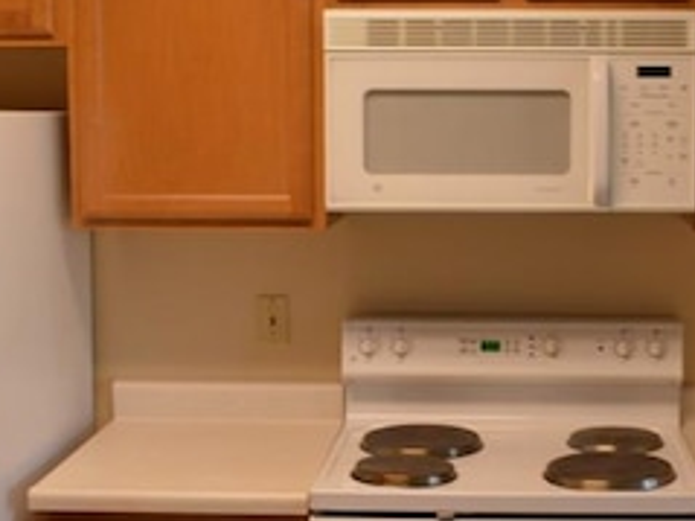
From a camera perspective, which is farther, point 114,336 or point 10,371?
point 114,336

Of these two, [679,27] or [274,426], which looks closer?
[679,27]

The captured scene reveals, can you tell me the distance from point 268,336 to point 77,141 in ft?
2.19

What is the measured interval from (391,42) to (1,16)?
0.86m

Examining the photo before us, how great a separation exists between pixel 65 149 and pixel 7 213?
0.30 metres

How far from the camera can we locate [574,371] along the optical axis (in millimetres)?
2508

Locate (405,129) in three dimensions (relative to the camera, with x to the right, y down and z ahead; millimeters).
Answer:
(130, -281, 2272)

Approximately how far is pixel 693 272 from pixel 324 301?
93 centimetres

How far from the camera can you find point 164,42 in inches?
93.7

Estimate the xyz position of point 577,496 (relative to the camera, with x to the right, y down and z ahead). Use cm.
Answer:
(45, 46, 205)

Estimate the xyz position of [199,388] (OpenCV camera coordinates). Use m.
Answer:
(-0.36, 0.32, 2.74)

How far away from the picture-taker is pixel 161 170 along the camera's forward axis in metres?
2.41

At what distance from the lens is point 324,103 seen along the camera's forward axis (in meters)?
2.31

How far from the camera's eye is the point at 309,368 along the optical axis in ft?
8.91

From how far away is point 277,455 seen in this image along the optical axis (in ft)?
7.98

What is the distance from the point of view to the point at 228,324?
108 inches

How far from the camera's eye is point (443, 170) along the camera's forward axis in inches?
89.2

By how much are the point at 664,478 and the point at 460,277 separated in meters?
0.76

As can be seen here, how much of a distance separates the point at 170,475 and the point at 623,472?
95 cm

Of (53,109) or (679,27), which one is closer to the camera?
(679,27)

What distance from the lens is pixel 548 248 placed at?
2584mm
